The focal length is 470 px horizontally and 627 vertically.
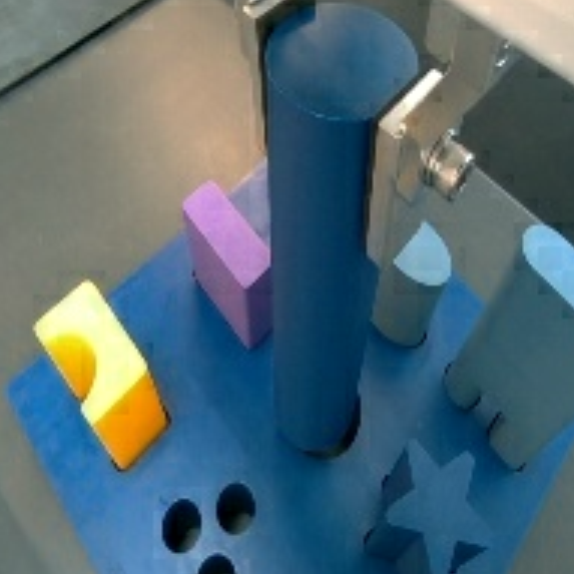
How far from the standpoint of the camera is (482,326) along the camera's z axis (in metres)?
0.216

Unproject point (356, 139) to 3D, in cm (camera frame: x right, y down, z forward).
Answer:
(1.8, -2.8, 11.8)

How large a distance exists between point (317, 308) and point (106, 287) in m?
0.225

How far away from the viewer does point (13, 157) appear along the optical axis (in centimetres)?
38.5

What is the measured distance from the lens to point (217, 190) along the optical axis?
250mm

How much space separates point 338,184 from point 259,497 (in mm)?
151

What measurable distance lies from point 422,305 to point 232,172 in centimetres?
20.0

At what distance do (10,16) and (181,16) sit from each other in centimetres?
14.7

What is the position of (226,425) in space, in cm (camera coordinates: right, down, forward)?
(-3.1, 5.5, 25.2)

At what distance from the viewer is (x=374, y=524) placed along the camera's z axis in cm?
23.3

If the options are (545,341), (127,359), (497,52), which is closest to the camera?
(497,52)

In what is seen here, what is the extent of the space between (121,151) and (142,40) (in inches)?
4.25

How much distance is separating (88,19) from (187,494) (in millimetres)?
361

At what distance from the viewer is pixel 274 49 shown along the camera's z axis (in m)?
0.125

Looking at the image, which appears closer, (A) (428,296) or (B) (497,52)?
(B) (497,52)

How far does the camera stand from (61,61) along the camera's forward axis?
0.432 m

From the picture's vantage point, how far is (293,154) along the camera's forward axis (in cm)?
12.6

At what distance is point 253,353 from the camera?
0.269 meters

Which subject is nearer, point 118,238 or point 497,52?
point 497,52

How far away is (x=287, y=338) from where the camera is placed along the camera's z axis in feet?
0.610

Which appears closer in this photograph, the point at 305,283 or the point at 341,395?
the point at 305,283

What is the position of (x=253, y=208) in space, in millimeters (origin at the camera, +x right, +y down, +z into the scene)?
(-21, -39, 310)

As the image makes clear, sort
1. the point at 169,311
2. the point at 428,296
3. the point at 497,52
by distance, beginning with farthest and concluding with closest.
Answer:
the point at 169,311, the point at 428,296, the point at 497,52
